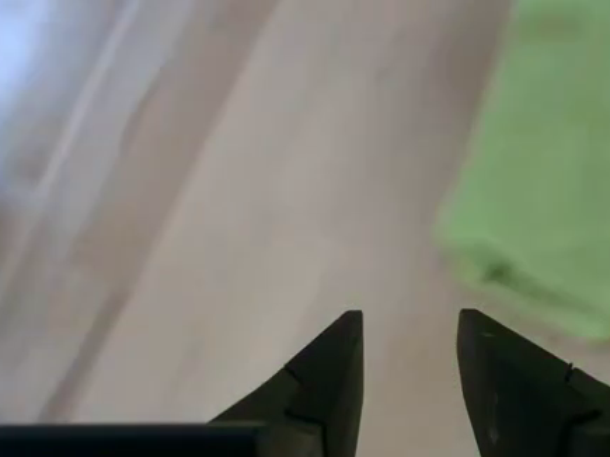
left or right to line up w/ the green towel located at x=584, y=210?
Right, that's it.
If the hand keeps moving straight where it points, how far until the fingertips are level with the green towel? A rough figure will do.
About 4 inches along the axis.
